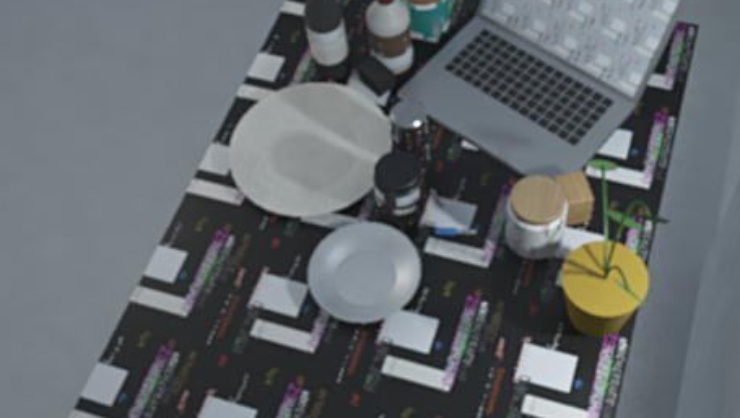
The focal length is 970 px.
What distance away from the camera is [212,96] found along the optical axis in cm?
270.9

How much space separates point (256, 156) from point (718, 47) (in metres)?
1.61

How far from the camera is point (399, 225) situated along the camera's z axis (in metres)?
1.47

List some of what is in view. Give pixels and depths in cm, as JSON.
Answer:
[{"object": "jar", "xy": [535, 217], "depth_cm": 134.0}, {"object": "plate", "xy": [363, 272], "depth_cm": 143.7}, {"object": "bottle", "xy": [324, 25], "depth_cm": 152.7}]

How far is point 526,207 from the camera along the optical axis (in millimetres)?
1349

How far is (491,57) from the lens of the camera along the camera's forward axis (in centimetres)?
161.9

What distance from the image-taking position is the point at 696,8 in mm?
2718

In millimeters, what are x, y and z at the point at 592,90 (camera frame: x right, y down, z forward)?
(362, -193, 1564)

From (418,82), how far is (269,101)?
0.25 m

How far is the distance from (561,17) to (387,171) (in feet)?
1.39

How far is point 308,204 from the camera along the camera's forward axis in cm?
149.9

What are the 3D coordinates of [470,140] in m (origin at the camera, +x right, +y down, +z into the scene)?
(0.160, -0.109, 1.536)

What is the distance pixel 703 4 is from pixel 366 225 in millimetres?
1699

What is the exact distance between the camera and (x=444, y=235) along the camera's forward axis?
1.46 m

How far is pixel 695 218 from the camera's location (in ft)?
7.76
